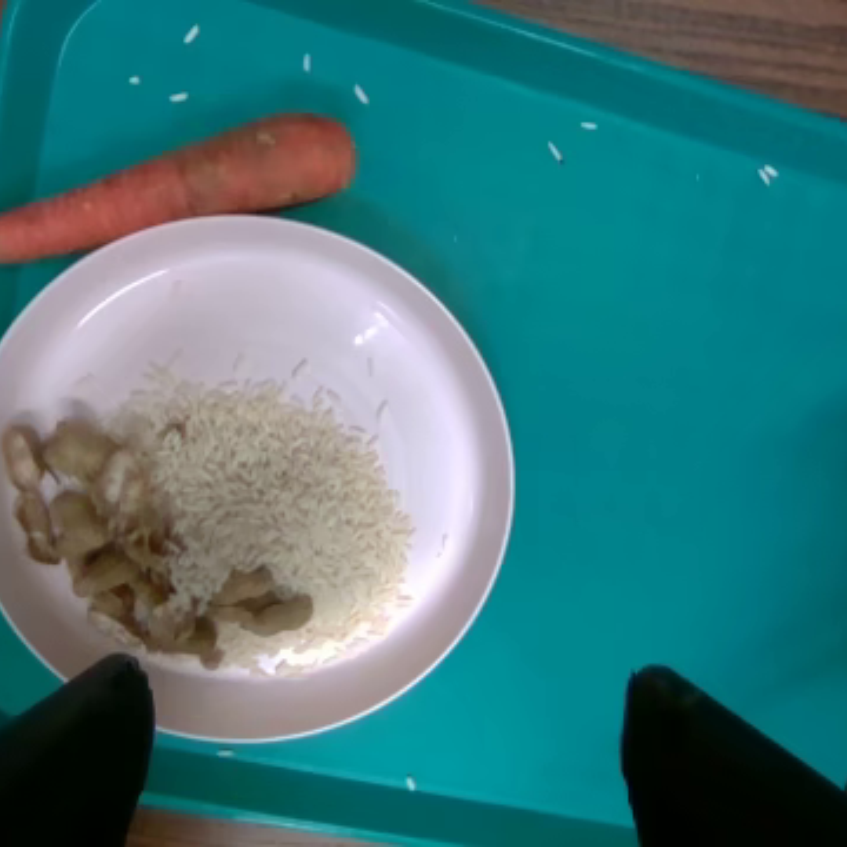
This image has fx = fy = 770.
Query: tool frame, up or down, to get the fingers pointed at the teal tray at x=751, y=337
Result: down
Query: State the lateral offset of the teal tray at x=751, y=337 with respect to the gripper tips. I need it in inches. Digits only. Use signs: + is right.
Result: +5.4
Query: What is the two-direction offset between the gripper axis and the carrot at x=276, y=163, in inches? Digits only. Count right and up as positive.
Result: -1.4, +1.6
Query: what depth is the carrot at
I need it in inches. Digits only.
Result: 9.2
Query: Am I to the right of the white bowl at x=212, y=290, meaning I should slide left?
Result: Yep.
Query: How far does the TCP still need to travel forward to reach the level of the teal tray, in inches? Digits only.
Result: 8.0
